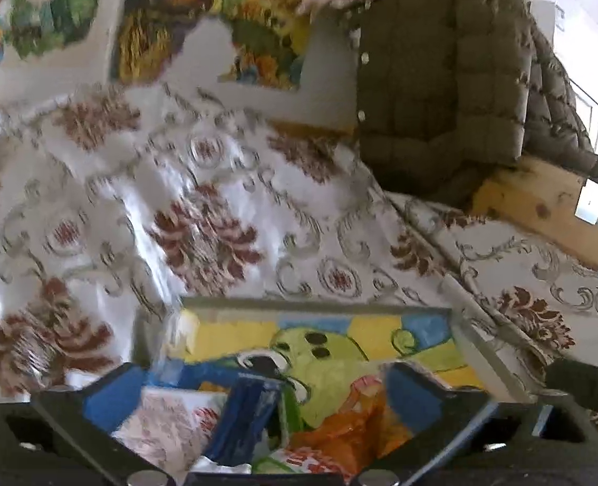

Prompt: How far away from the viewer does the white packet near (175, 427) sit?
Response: The camera sees the white packet near (175, 427) at a depth of 0.246 metres.

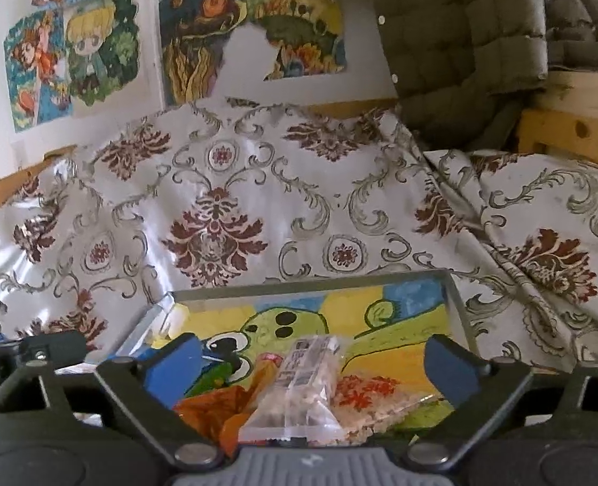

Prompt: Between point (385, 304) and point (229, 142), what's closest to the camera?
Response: Between point (385, 304) and point (229, 142), the one more in the foreground is point (385, 304).

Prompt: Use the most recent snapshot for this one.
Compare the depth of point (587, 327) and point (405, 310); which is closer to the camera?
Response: Comparing point (587, 327) with point (405, 310), the nearer to the camera is point (587, 327).

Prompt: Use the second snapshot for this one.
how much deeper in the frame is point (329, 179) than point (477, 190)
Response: Depth-wise, point (329, 179) exceeds point (477, 190) by 0.119 metres.

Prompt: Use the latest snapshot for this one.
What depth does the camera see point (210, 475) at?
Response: The distance from the camera to point (210, 475) is 0.051 metres.

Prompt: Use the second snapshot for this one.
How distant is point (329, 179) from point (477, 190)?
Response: The real-world distance between point (477, 190) and point (329, 179) is approximately 0.244 metres.

